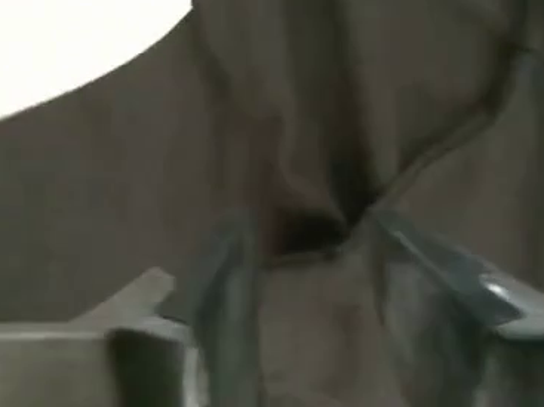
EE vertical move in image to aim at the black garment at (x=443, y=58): up
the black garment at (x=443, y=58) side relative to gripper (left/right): right
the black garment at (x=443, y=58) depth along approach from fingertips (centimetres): 6
